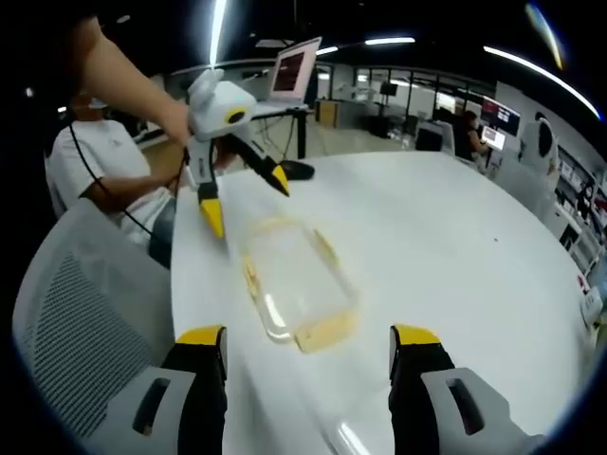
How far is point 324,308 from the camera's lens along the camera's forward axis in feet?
0.693

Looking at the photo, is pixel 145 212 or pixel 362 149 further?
pixel 362 149

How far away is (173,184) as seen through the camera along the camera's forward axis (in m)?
0.642

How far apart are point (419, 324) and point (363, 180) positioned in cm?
36.1

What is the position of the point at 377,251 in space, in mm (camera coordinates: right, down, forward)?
(103, 26, 281)

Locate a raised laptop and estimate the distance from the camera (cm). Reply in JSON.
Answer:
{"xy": [296, 68], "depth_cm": 48.9}

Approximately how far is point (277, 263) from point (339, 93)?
5.093 meters

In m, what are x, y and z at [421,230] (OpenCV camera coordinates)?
(0.208, -0.005, 0.322)

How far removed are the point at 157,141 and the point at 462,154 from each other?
3.301 meters

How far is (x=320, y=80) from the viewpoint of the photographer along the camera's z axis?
152.62 inches

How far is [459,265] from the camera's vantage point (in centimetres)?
25.7

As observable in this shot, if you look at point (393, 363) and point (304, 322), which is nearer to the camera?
point (393, 363)

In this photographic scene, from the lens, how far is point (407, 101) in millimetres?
3483

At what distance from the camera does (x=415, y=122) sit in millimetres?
3656

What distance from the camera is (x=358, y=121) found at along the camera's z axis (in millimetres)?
4076

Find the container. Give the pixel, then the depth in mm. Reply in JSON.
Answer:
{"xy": [296, 284], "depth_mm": 235}

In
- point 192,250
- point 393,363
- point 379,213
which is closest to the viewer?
point 393,363

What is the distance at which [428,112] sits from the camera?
336.0 cm

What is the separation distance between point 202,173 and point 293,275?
170 millimetres

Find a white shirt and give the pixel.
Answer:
[95,156]
